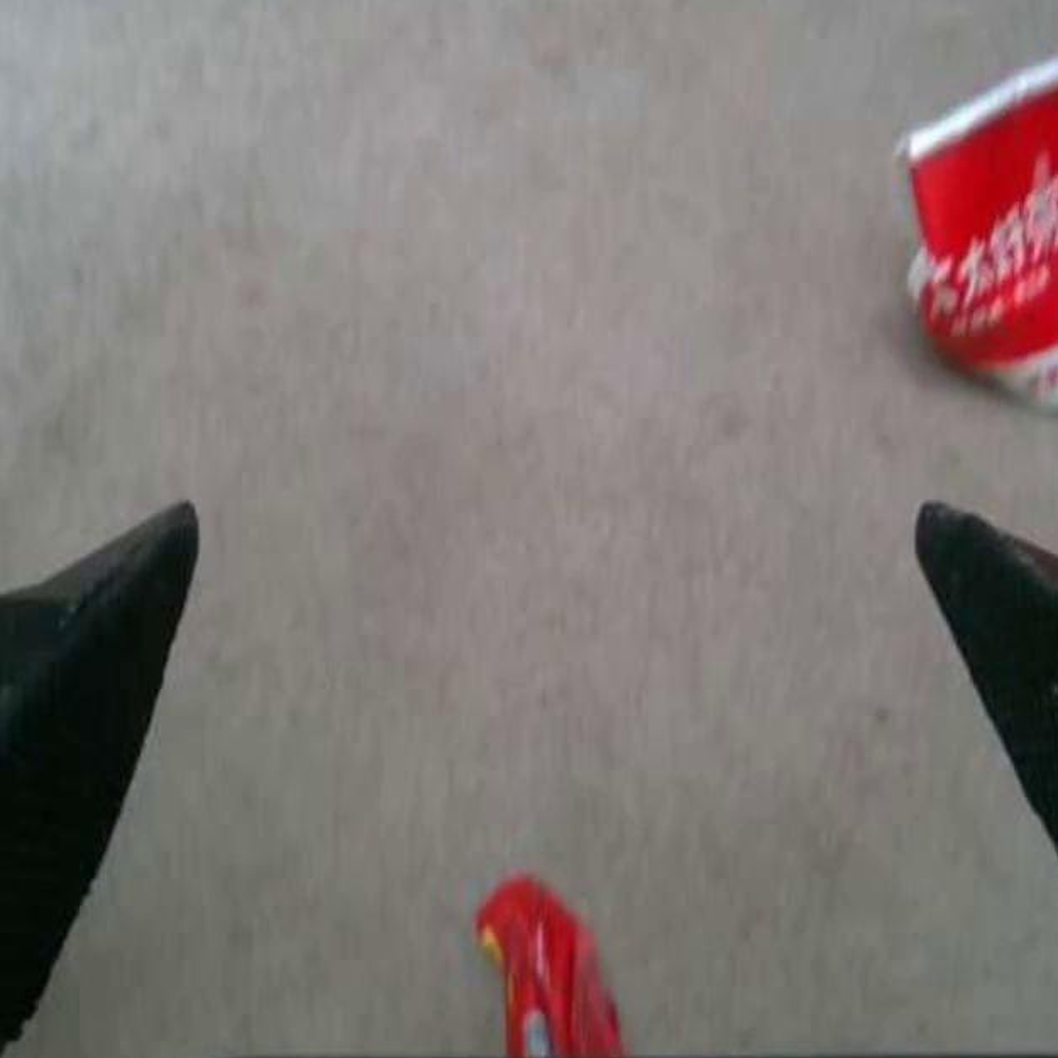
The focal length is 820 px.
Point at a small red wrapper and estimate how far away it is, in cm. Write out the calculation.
Position in the image: (545, 979)
Edges: (504, 984), (597, 960)
Size in the image = sqrt((597 - 504)^2 + (984 - 960)^2) = 96 px
True size: about 3.0 cm
Distance from the camera = focal length * true size / size in the image = 820 * 3.0 / 96 = 25.6 cm
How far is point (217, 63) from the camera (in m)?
0.408
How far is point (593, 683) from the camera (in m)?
0.301
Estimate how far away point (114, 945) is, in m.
0.249
